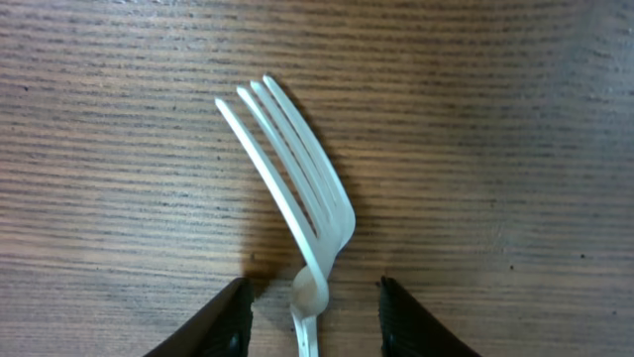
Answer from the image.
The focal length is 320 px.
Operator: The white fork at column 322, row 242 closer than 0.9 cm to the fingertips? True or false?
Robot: false
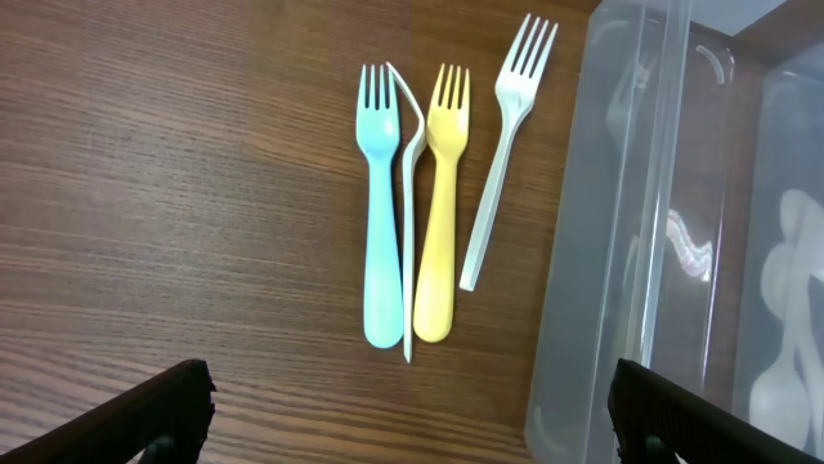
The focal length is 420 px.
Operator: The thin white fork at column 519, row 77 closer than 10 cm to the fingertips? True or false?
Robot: false
